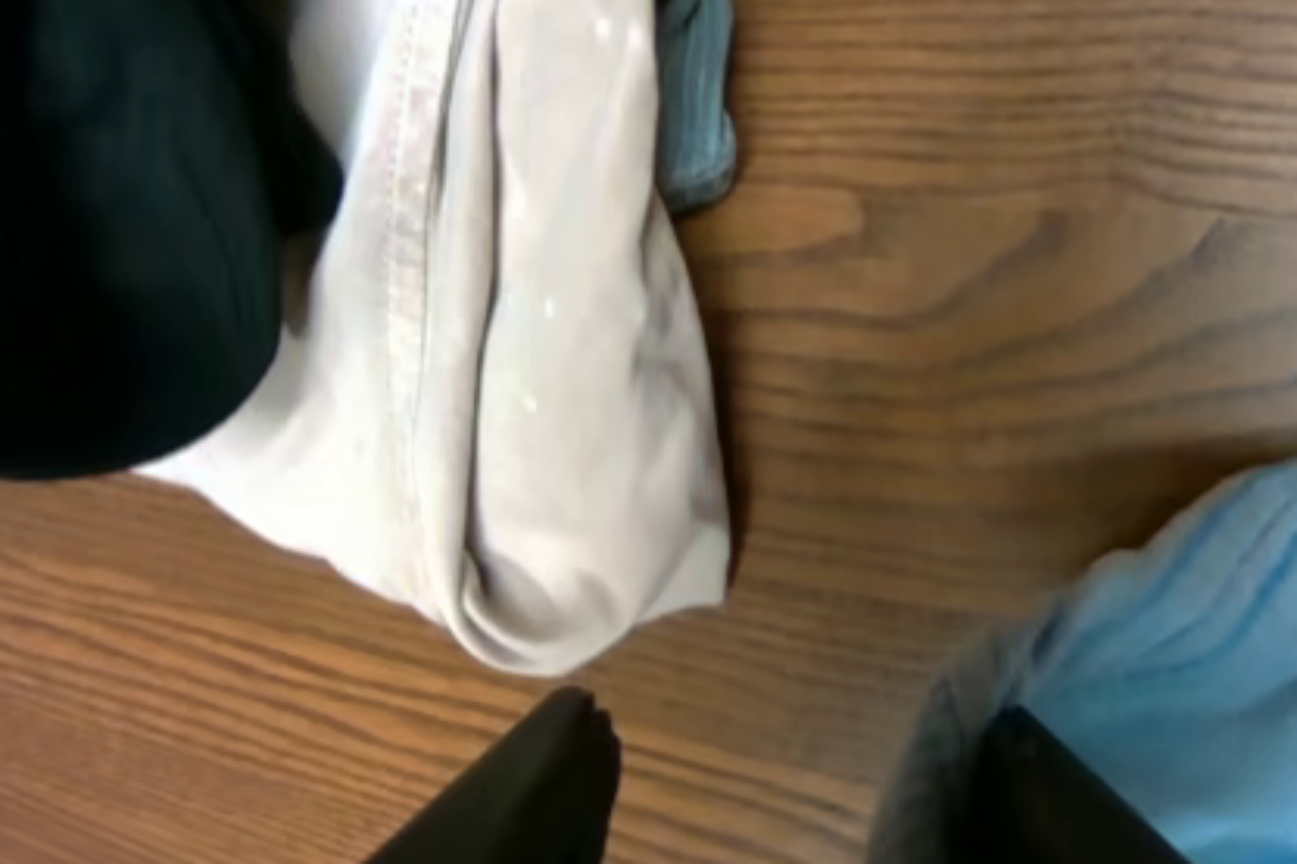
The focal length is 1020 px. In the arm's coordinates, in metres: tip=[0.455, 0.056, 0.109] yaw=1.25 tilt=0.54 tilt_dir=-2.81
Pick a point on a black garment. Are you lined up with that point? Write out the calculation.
Black garment: pixel (60, 163)
Spot straight below the gripper: (978, 538)
Error right in the picture ≈ -0.123 m
Error up in the picture ≈ 0.063 m
Picture right, in the arm's axes = (cos(yaw), sin(yaw)) = (cos(1.25), sin(1.25)) = (0.315, 0.949)
Picture up, in the arm's axes = (-sin(yaw), cos(yaw)) = (-0.949, 0.315)
Move = error right * picture right + error up * picture up = -0.123 * (0.315, 0.949) + 0.063 * (-0.949, 0.315) = (-0.099, -0.097) m
New position = tip + move = (0.455, 0.056) + (-0.099, -0.097) = (0.356, -0.041) m
Distance to move = sqrt((-0.099)^2 + (-0.097)^2) = 0.139 m
Lined up (within 0.02 m)? 0.139 >= 0.02, so no
